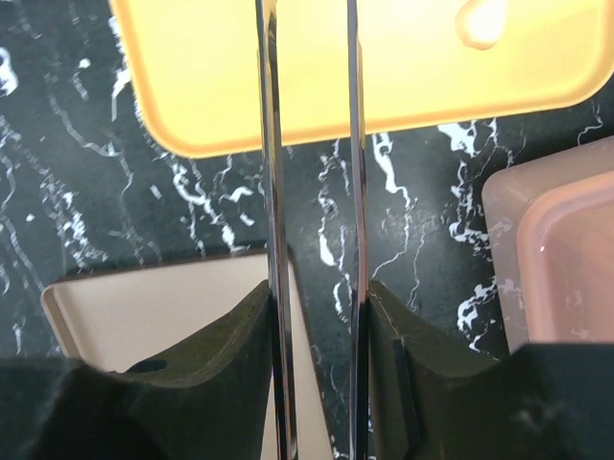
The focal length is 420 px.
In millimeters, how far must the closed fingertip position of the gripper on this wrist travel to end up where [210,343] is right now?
65

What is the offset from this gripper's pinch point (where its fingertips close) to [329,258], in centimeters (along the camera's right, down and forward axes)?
(1.3, 0.1, 17.1)

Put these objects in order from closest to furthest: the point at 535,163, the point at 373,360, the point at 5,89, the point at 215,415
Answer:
the point at 215,415
the point at 373,360
the point at 535,163
the point at 5,89

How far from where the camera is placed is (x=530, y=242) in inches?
7.28

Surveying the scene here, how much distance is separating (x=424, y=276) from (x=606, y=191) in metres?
0.160

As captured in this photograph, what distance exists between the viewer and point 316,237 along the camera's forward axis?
1.031 ft

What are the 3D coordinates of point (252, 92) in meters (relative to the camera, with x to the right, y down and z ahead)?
(-0.036, -0.092, 0.279)

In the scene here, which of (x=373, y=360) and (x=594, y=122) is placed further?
(x=594, y=122)

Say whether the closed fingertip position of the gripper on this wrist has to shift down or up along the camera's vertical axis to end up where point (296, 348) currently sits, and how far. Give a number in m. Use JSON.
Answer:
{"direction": "down", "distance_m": 0.079}

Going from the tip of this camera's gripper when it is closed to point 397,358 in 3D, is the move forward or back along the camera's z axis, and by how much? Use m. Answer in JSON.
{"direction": "back", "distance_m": 0.067}

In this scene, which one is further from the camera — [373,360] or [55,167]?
[55,167]

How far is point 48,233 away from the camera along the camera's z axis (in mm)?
327

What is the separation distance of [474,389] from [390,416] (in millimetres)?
52

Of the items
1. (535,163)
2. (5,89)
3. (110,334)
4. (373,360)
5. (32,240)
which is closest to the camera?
(373,360)

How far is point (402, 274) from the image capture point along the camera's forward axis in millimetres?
321

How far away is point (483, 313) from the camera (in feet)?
1.082

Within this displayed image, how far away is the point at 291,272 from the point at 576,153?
0.211 meters

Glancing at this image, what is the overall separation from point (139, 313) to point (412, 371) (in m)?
0.318

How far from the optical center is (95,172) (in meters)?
0.308

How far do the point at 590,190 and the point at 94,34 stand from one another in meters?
0.303

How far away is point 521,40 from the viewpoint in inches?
10.17

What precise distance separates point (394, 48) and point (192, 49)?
0.429 feet

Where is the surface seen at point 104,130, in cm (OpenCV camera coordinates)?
(-14.2, -7.0, 29.8)

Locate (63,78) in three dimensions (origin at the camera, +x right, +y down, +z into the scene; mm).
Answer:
(-164, -103, 287)

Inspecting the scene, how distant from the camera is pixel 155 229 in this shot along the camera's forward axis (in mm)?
320

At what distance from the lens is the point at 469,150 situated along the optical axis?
11.27 inches
